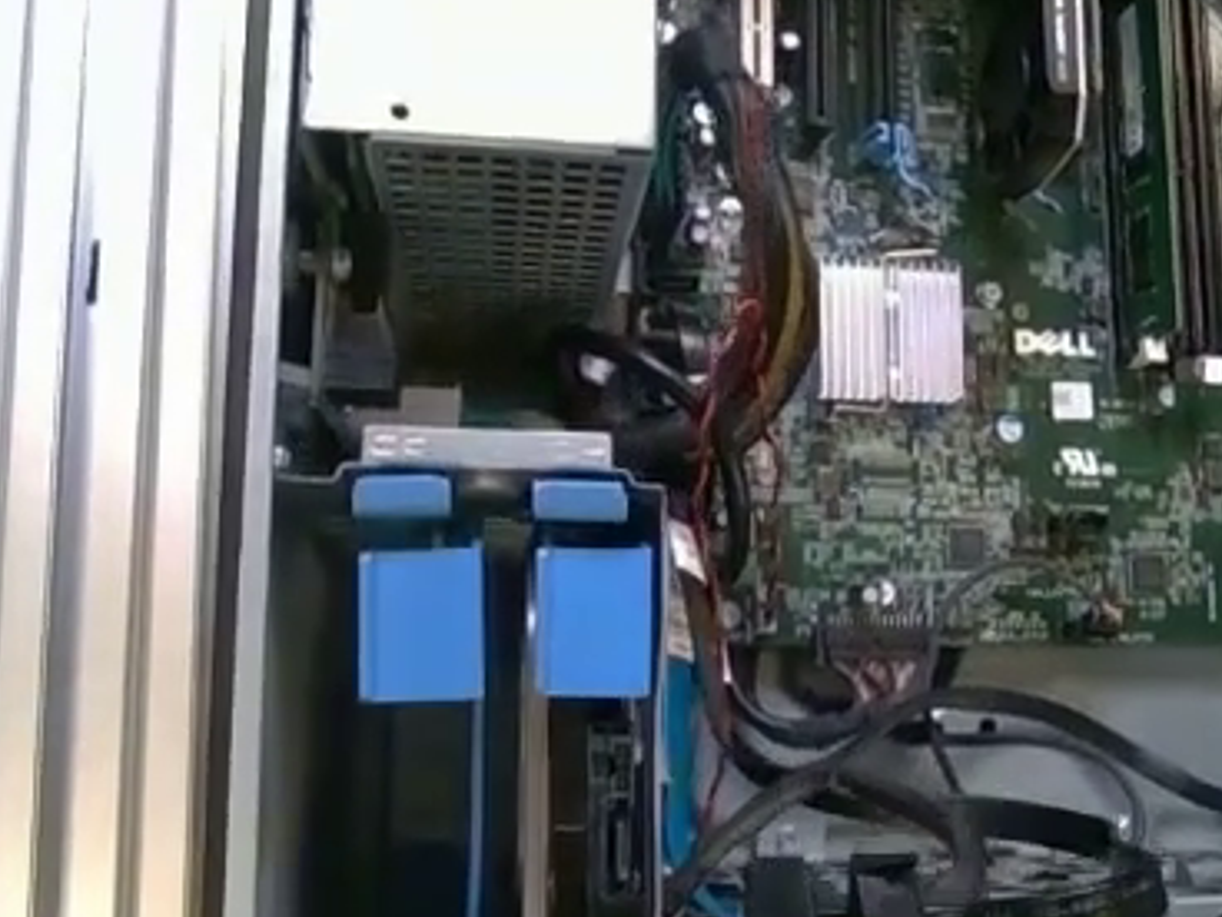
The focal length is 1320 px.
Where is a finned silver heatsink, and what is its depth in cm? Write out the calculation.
Pixel: (891, 313)
Edge pixels: (891, 264), (891, 403)
Span in the image = 403 - 264 = 139 px
Physical span ≈ 4.2 cm
Distance = focal length * physical span / span in the image = 1320 * 4.2 / 139 = 39.9 cm
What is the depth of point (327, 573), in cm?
24.6
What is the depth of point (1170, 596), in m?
0.403
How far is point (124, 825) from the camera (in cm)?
35.5
